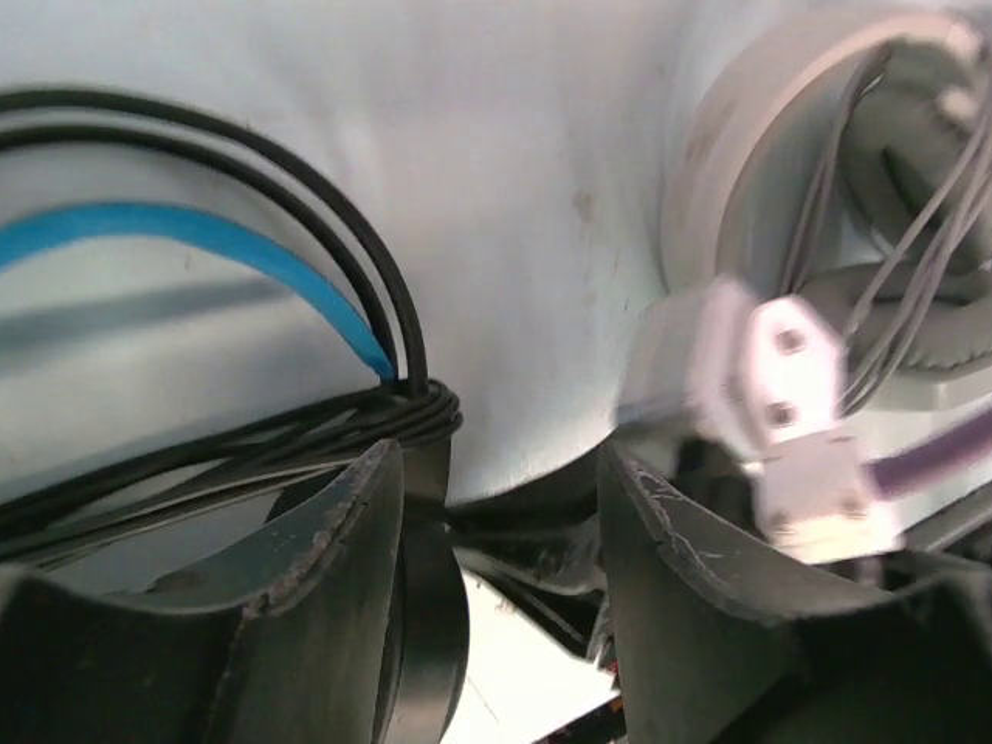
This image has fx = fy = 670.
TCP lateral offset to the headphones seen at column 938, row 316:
right by 7.8 in
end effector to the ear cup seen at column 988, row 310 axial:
5.2 in
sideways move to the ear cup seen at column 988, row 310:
right by 8.7 in
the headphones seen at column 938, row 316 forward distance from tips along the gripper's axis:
5.2 in
